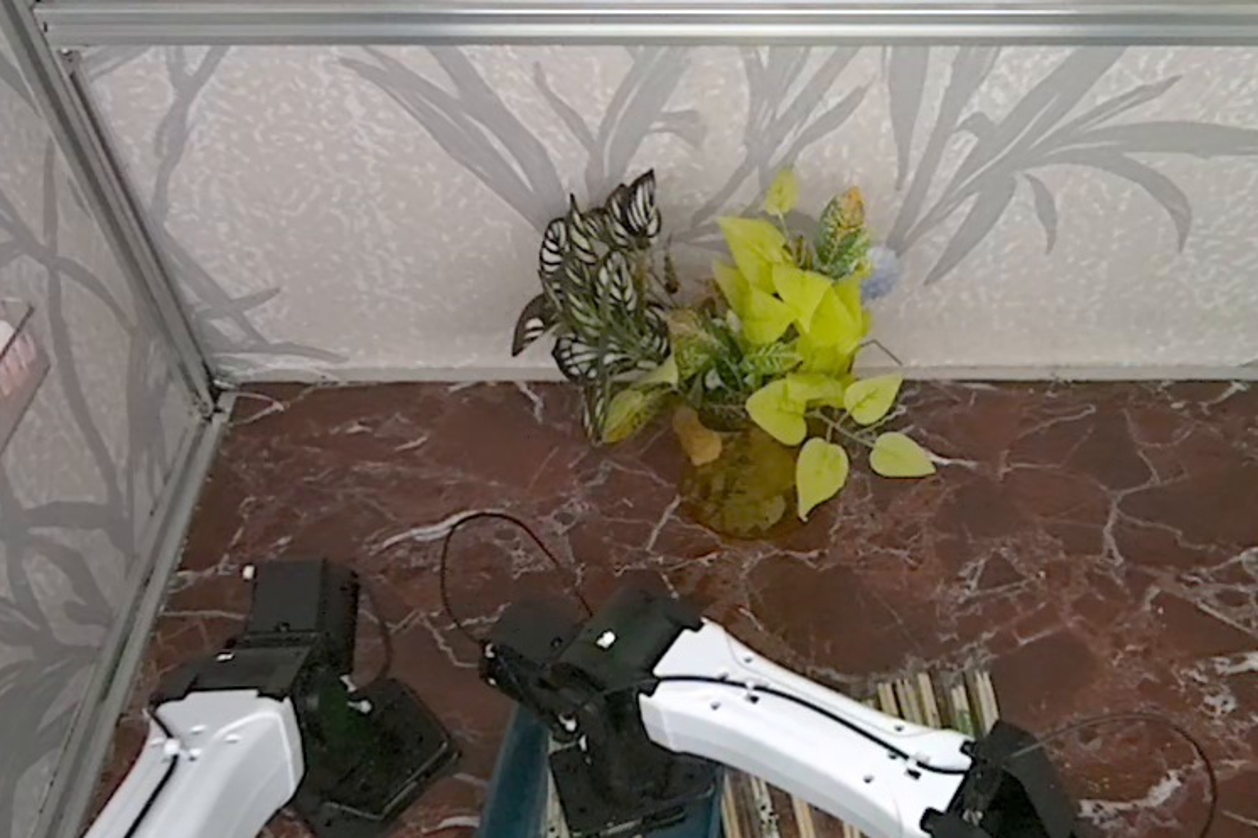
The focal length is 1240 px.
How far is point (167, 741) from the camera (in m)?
0.572
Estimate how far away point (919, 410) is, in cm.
121.2
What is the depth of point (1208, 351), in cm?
126.1
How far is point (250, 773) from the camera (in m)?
0.578
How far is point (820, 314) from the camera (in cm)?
91.1
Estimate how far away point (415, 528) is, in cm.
110.8
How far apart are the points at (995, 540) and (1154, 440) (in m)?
0.208
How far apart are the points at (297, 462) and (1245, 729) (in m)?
0.866
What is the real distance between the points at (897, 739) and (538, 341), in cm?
51.1
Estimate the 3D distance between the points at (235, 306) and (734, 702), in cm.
77.3
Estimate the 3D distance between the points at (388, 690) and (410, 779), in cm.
6.3
